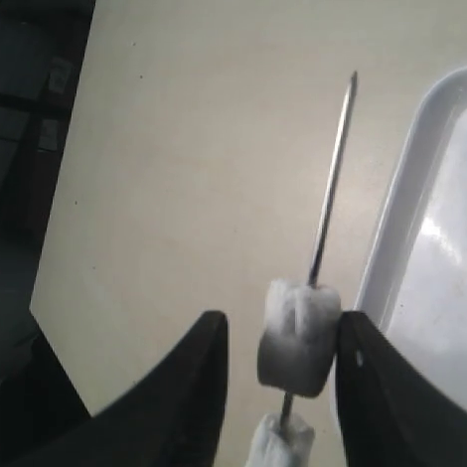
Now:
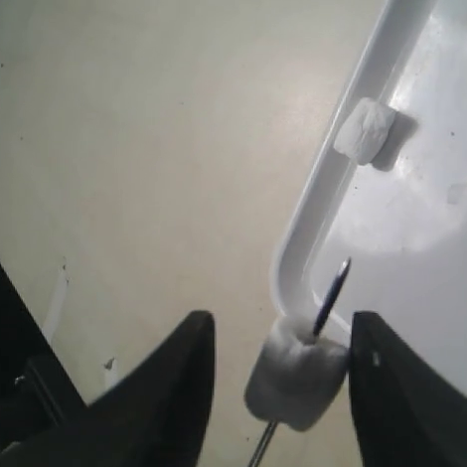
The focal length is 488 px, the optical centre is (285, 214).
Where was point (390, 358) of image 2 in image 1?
on the gripper
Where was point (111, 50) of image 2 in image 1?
[173, 186]
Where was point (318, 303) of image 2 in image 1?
hidden
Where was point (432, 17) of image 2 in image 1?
[450, 150]
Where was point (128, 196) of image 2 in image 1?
[194, 318]
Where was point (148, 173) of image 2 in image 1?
[210, 296]
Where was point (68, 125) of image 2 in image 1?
[137, 254]
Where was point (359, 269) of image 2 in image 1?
hidden
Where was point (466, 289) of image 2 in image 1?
out of view
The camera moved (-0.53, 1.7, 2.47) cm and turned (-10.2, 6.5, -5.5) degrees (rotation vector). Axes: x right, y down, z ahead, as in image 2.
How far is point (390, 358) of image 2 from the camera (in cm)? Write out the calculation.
In image 1: it moves with the camera, so can't triangulate
Depth by eye ≈ 9.3 cm
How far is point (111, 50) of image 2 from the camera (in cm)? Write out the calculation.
In image 1: (173, 186)
Lens distortion: small
Corrected for the turn = (173, 186) rotated by (10.2, -6.5, 5.5) degrees = (116, 80)
Parallax in y = 80 − 50 = 30 px
Pixels from centre = 80 − 214 = -134 px
Depth = (focal length × move down − pixels from centre × move ahead) / parallax = (488 × 1.7 − (-134) × 2.47) / 30 = (829.6 − (-330.98)) / 30 = 1160.58 / 30 = 38.7 cm
